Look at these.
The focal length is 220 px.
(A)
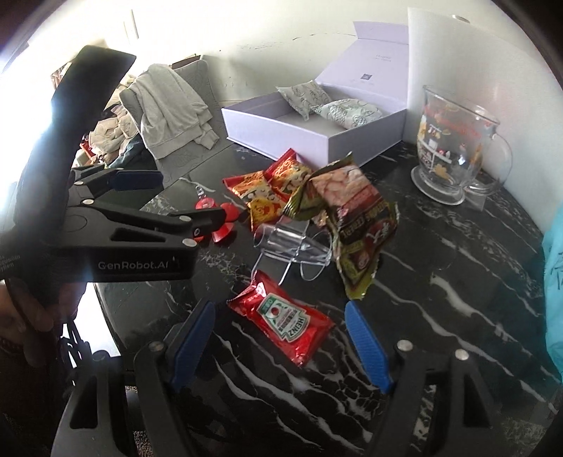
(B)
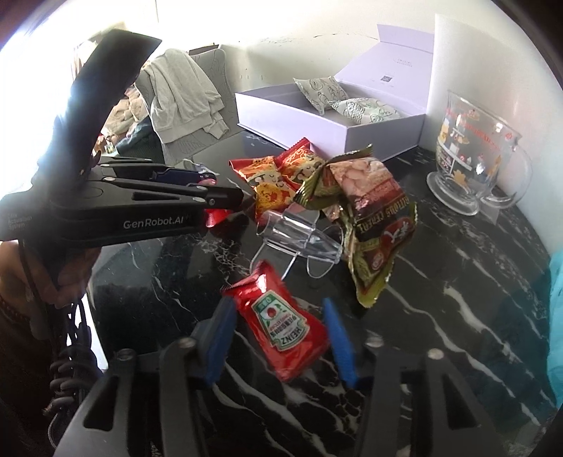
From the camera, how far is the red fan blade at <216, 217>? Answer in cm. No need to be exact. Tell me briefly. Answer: About 17 cm.
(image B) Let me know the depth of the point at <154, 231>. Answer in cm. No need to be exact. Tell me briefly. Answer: I'd say 9 cm.
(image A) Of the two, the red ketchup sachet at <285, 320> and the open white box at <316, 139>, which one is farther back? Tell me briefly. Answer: It would be the open white box.
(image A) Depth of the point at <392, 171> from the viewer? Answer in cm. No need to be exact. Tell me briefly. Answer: Around 23 cm.
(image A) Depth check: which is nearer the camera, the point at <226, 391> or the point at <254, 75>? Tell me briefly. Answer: Closer: the point at <226, 391>
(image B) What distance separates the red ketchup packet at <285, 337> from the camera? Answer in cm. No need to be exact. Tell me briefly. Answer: It's about 11 cm away.
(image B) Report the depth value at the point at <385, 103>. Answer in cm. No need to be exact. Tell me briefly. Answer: That's 27 cm.
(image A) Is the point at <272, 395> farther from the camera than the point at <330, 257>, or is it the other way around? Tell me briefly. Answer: The point at <330, 257>, it's more distant.
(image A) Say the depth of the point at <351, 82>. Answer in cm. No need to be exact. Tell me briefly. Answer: 32 cm.
